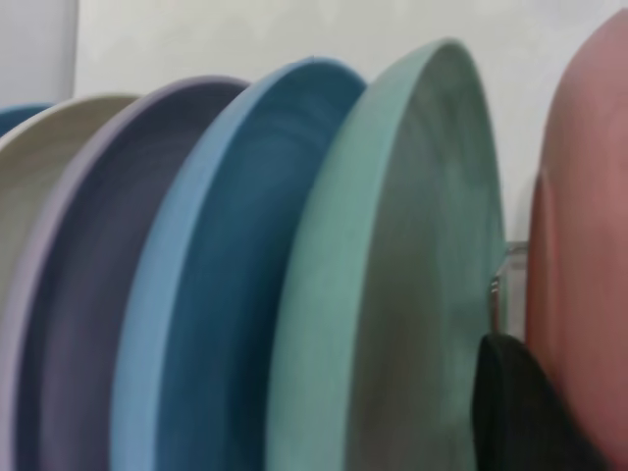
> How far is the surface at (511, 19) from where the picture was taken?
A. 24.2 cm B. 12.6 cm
A. 24.2 cm
